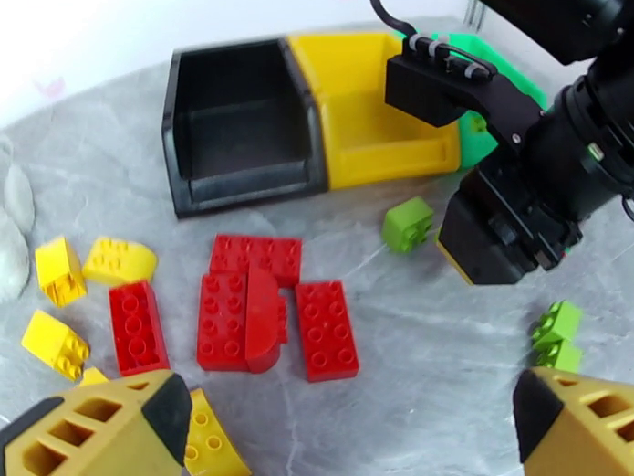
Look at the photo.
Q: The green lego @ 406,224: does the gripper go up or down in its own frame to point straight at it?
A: In gripper coordinates, the vertical direction toward the green lego @ 406,224 is down.
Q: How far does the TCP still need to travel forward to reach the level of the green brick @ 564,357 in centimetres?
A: 8.3 centimeters or so.
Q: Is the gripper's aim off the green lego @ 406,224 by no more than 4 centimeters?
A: no
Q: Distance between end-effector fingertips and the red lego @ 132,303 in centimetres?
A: The fingertips are 20.1 centimeters from the red lego @ 132,303.
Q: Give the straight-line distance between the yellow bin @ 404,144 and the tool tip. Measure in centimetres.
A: The fingertips are 24.8 centimeters from the yellow bin.
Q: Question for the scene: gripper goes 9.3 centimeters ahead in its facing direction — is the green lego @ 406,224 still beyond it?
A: yes
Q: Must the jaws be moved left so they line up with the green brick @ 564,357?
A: no
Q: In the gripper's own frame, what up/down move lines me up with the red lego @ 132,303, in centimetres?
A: The up/down offset of the red lego @ 132,303 from the tool axis, in the gripper's frame, is 7.5 centimeters down.
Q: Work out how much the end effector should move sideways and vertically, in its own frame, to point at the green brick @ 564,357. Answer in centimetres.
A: The alignment correction needed for the green brick @ 564,357 in gripper coordinates is 14.0 centimeters to the right and 10.3 centimeters down.
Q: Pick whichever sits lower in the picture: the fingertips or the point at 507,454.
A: In the picture, the point at 507,454 appears lower than the fingertips.
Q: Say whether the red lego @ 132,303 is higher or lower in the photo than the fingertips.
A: The red lego @ 132,303 is higher in the photo.
